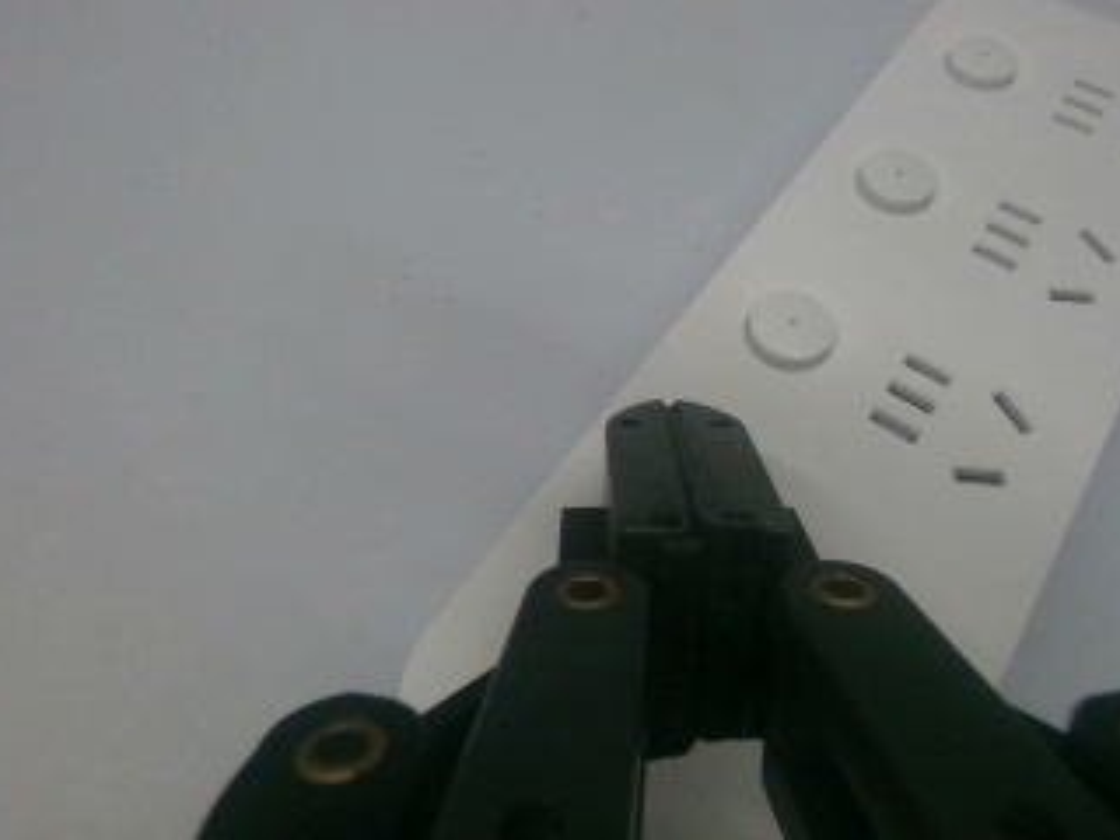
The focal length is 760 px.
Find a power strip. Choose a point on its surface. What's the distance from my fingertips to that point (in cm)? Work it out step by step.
Where the fingertips would meet: at (643, 464), depth ≈ 11.2 cm
Power strip: at (915, 327), depth ≈ 13.2 cm
Forward = object depth - fingertip depth = 13.2 - 11.2 = 2.0 cm
Right of the fingertips ≈ 4.9 cm
Down from the fingertips ≈ -2.3 cm
Total distance = √(forward² + right² + down²) = √(2.0² + 4.9² + (-2.3)²) = 5.8 cm
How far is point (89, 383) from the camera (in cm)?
15.8
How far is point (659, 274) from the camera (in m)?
0.175
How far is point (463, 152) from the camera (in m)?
0.194
